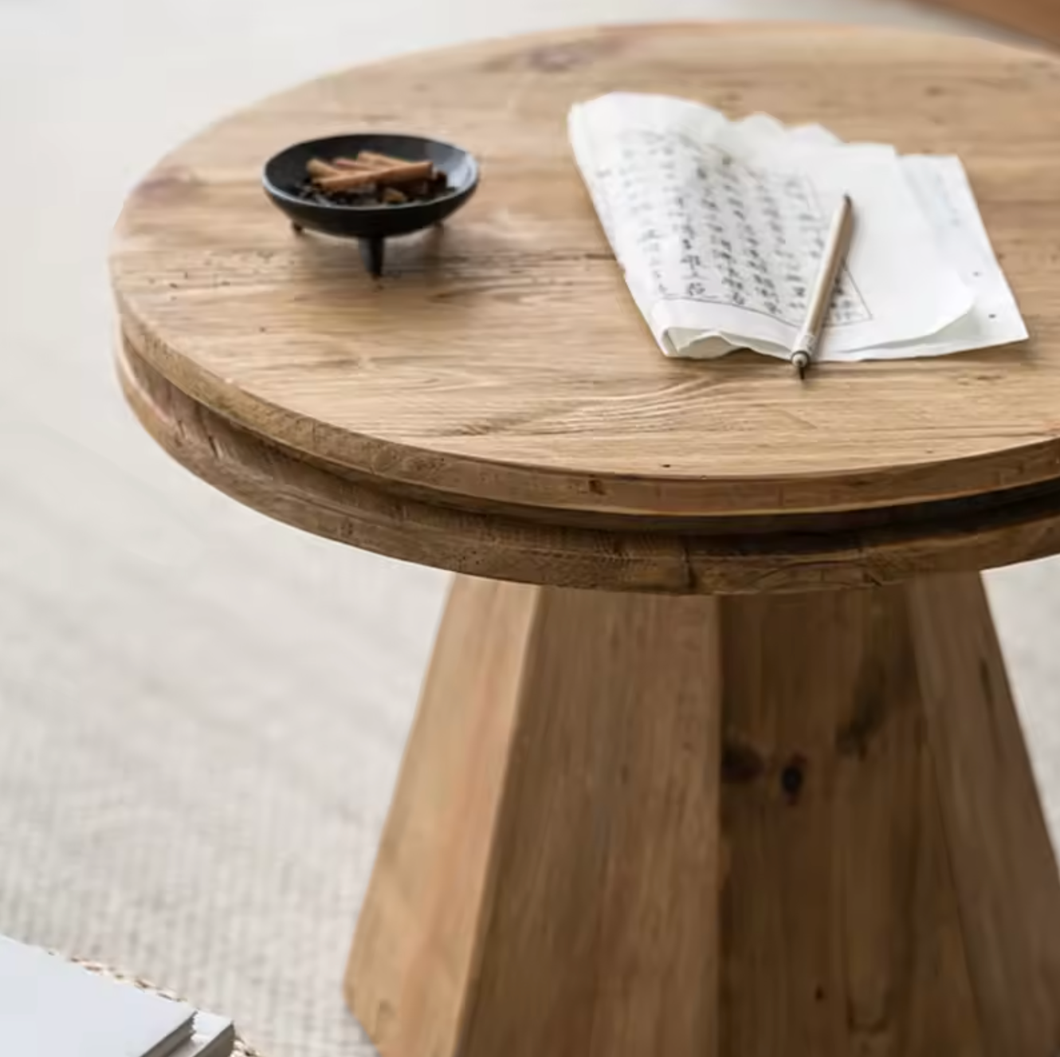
depth of the surface at x=783, y=626
[centimeters]
162

The folded paper booklet is how far from the camera? [centimeters]
160

Which sits further from the lens, the black ceramic bowl or the surface at x=787, y=123?
surface at x=787, y=123

What's the z-distance of the surface at x=606, y=280 from the camera? [centimeters]
155

Estimate the real-world distance between the folded paper booklet at x=770, y=232 and the black ceramic bowl at x=370, y=215. [centimeters]
25

Where along the depth axis is the surface at x=588, y=791, counting from the camera? [centimeters]
165

